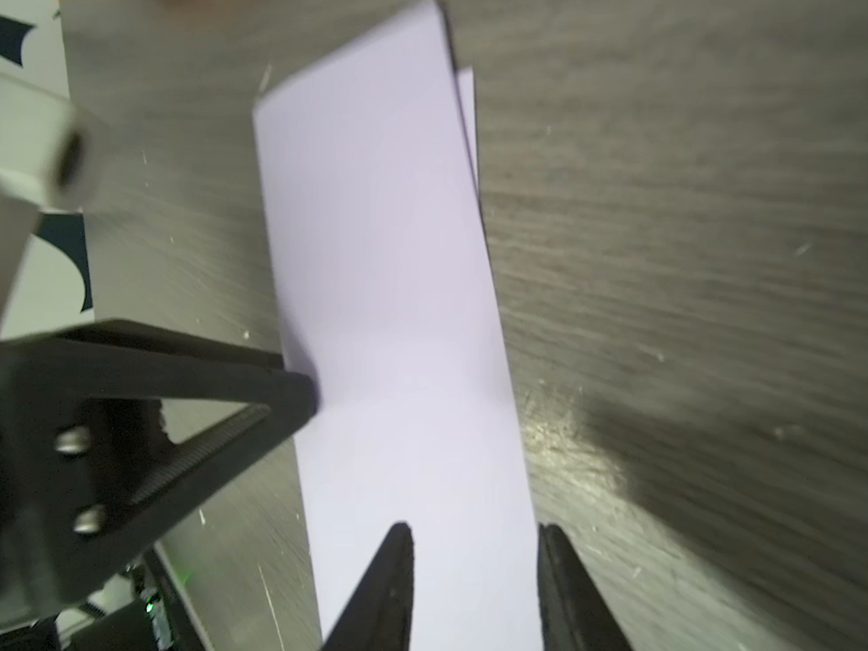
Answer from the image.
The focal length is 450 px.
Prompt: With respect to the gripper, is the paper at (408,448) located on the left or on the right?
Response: Hmm, left.

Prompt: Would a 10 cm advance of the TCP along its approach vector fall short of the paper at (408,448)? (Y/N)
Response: N

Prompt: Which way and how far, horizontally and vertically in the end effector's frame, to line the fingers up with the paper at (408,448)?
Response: Go 2.2 cm to the left and 2.6 cm down.

